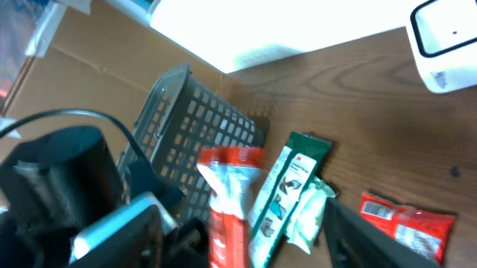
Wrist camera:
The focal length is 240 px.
With image rows numbered from the top starting at zero, is the row number of the red snack pouch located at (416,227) smaller than that of the packet located at (291,177)?
Options: yes | no
Answer: no
Which side edge of the image is the packet located at (291,177) not nearer to than the red snack pouch, left or right?
Options: left | right
Answer: right
Hand placement for shoving the packet located at (291,177) toward the gripper: left or right side of it, from the camera's view?
Options: left | right
Answer: right
If the image were mirrored left to right before planning, on which side, right or left, would the red snack pouch appear?
Options: left | right
Answer: left
Turn the image upside down: which of the packet located at (291,177) or the red snack pouch would now appear higher?
Options: the packet | the red snack pouch
Answer: the red snack pouch
Would an on-camera flash light the red snack pouch more strongly than the packet located at (291,177)?
Options: no | yes
Answer: yes
